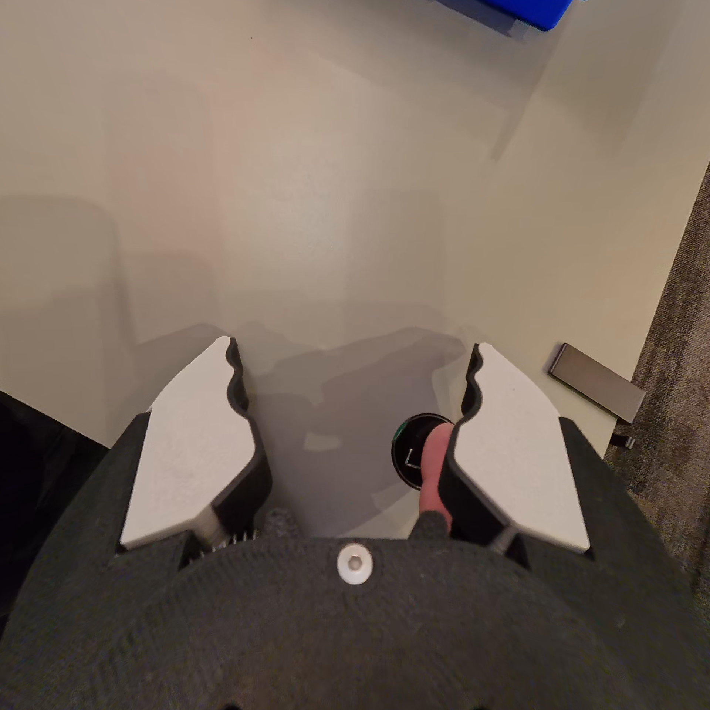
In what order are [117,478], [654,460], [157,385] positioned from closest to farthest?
1. [117,478]
2. [157,385]
3. [654,460]

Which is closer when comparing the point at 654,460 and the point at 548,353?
the point at 548,353

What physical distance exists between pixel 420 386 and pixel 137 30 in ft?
0.703

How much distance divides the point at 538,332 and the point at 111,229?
0.204 m

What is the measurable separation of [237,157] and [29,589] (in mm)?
160

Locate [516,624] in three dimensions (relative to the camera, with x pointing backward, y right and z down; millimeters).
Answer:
(-44, 24, 40)

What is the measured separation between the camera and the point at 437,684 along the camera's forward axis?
0.039m

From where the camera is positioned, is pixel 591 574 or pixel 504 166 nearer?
pixel 591 574

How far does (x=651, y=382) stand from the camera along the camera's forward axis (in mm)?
951

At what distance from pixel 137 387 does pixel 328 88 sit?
6.60 inches

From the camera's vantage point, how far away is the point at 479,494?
6.5 cm

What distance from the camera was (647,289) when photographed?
0.495 feet

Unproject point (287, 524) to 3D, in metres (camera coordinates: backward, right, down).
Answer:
(-0.059, -0.013, 0.034)

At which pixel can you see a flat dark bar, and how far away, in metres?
(593,380), 0.145 metres

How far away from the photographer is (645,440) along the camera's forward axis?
0.924 meters

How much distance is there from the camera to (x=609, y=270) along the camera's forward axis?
0.494ft

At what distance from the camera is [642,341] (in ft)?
0.678

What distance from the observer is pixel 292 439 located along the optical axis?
0.133 m
